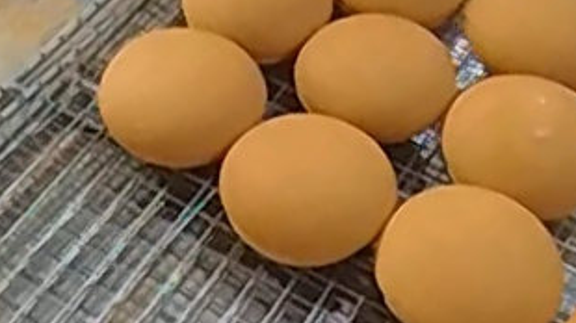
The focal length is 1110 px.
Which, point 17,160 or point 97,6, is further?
point 97,6

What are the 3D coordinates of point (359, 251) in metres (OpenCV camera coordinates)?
(0.040, 0.051, 0.633)

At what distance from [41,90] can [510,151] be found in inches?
11.75

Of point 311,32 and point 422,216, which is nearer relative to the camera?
point 422,216

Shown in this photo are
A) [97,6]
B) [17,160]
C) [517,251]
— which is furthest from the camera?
[97,6]

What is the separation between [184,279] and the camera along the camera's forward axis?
2.100ft

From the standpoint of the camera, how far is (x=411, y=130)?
693mm

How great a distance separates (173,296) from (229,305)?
0.108ft

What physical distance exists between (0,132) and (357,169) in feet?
0.739

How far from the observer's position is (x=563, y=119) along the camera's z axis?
0.653 meters

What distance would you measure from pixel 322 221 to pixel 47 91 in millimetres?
205

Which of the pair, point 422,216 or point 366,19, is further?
point 366,19

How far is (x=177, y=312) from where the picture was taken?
0.626 meters

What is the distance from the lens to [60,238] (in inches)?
25.83

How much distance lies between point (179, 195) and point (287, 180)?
0.068 meters

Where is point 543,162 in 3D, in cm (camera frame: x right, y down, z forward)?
(14.8, 0.0, 64.6)

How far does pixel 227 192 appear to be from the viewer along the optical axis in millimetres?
644

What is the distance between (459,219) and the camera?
608mm

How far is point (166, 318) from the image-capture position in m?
0.625

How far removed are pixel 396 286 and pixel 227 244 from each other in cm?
10.2

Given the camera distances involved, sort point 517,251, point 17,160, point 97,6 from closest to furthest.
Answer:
point 517,251 < point 17,160 < point 97,6

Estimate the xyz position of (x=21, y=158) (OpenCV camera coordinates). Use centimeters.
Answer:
(-16.4, -0.2, 67.9)

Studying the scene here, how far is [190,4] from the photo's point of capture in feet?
2.383
